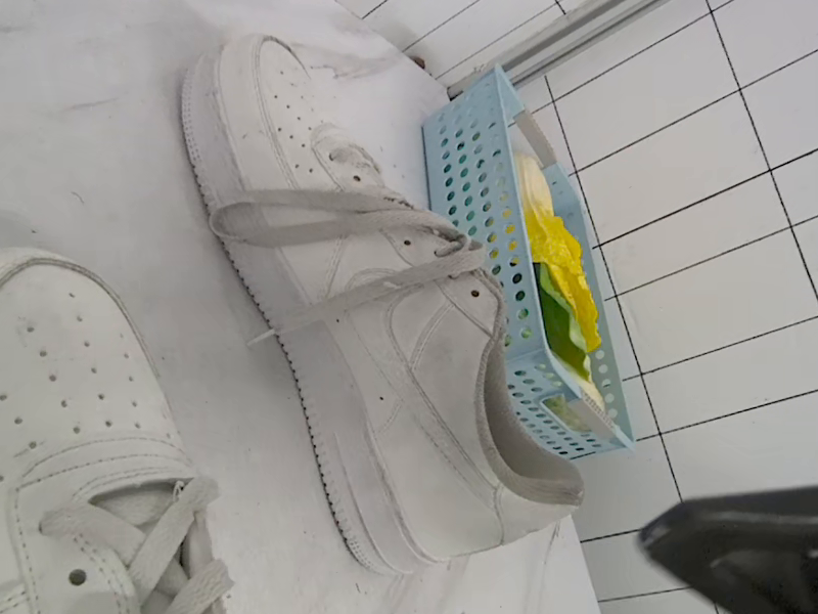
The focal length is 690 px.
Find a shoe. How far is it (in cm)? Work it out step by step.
Pixel: (369, 281)
Edges: (262, 36), (480, 549)
Apparent size = √((480 - 262)² + (549 - 36)²) = 557 px
Actual size ≈ 25.4 cm
Depth = focal length · actual size / apparent size = 690 · 25.4 / 557 = 31.5 cm
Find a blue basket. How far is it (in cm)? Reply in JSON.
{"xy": [471, 136], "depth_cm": 57.1}
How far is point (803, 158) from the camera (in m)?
0.607
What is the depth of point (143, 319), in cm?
28.9
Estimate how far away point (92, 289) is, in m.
0.203
